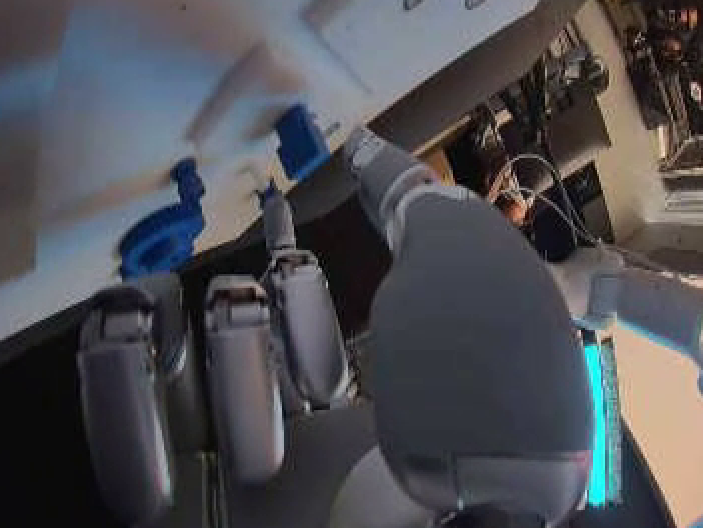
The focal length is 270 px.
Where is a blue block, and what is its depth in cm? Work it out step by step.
Position in the image: (298, 139)
Opposite edges: (278, 152), (321, 130)
Size in the image = sqrt((321 - 278)**2 + (152 - 130)**2) = 48 px
Actual size ~ 2.3 cm
Depth = focal length * actual size / size in the image = 270 * 2.3 / 48 = 12.9 cm
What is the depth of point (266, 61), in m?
0.088
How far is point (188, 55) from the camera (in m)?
0.067
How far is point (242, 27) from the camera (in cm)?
7.2
